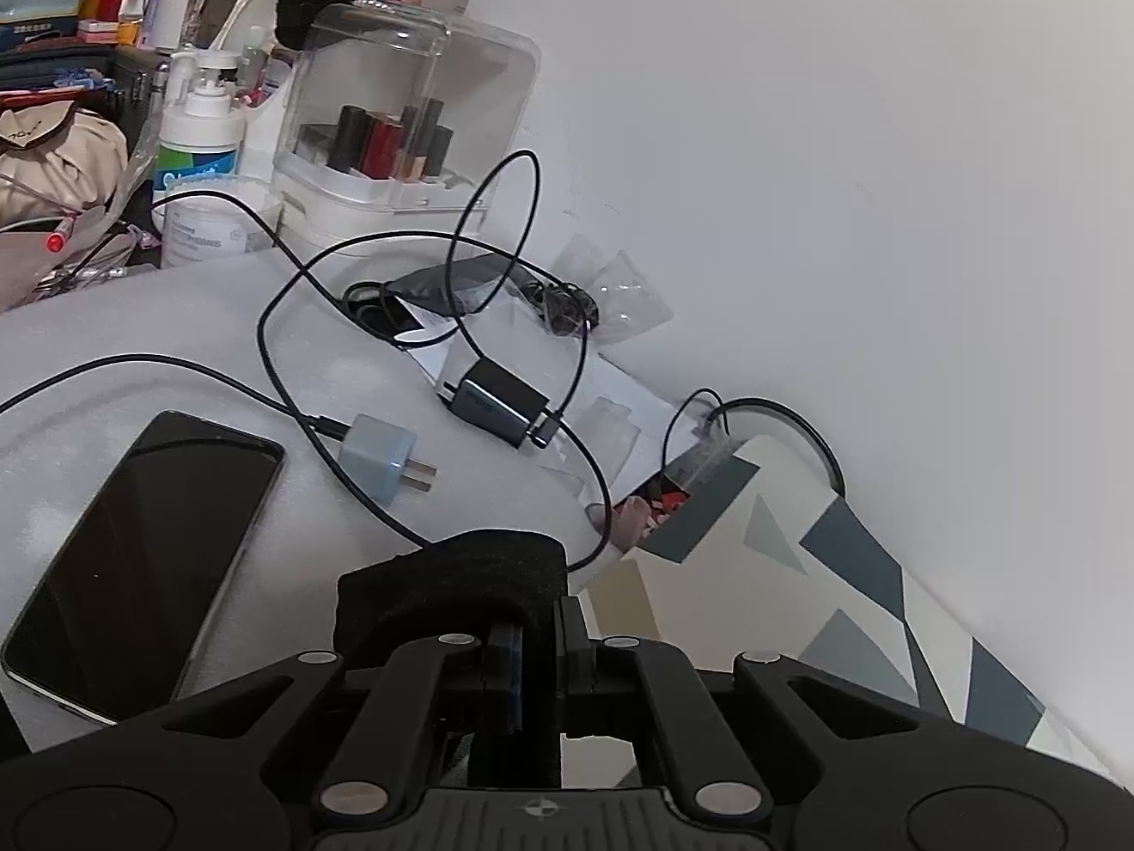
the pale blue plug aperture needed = 3 cm.
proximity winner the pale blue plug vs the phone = The phone.
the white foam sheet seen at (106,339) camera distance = 33 cm.
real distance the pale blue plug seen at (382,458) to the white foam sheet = 21 cm.
